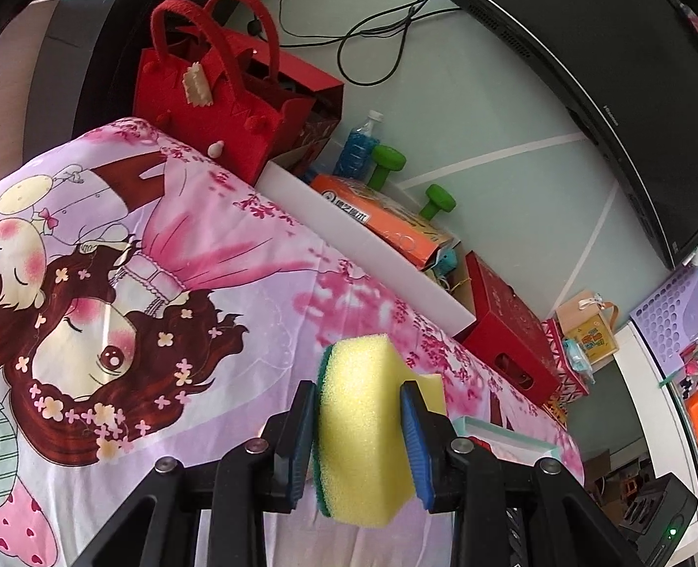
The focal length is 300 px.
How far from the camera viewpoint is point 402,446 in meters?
0.103

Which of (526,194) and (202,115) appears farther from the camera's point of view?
(526,194)

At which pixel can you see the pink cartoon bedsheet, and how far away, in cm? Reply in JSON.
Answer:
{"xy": [160, 279], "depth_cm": 22.2}

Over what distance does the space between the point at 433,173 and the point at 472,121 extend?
16.0 centimetres

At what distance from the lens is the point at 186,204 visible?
0.965 feet

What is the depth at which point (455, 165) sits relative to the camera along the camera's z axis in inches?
24.84

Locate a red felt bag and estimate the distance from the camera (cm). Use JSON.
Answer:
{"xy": [209, 92], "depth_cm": 32.3}

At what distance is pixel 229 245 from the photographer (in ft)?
0.979

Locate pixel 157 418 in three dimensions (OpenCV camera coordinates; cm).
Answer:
(-12.8, 8.5, 15.6)

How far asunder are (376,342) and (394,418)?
3.0 cm

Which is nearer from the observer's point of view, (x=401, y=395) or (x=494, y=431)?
(x=401, y=395)

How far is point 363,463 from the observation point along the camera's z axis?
90mm

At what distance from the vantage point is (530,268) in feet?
2.342

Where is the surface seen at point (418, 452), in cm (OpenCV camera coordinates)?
(2.0, 4.8, 7.5)

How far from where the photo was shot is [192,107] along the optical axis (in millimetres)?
351

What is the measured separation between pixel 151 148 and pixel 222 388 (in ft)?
1.054

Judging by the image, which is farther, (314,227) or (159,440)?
(314,227)

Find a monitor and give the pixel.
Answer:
[603,73]

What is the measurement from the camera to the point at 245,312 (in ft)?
0.850

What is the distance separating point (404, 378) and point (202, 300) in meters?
0.191
